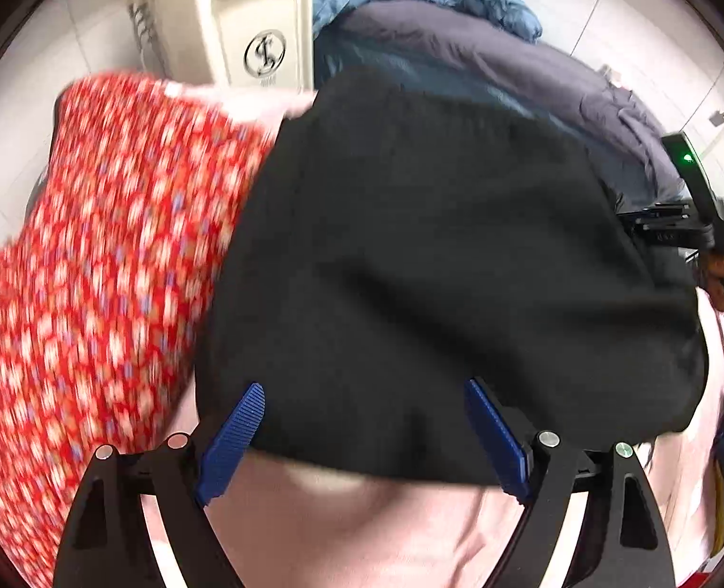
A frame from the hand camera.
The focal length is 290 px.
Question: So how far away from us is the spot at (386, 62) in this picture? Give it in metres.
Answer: It's about 0.741 metres away.

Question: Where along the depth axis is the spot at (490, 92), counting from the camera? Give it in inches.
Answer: Roughly 23.7 inches from the viewpoint.

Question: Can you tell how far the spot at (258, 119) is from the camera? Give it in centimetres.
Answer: It's about 27.2 centimetres away.

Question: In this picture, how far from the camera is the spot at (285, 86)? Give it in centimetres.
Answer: Looks like 70.5 centimetres.

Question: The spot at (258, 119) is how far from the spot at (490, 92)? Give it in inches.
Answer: Close to 26.3 inches.

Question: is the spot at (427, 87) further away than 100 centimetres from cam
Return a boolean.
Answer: false

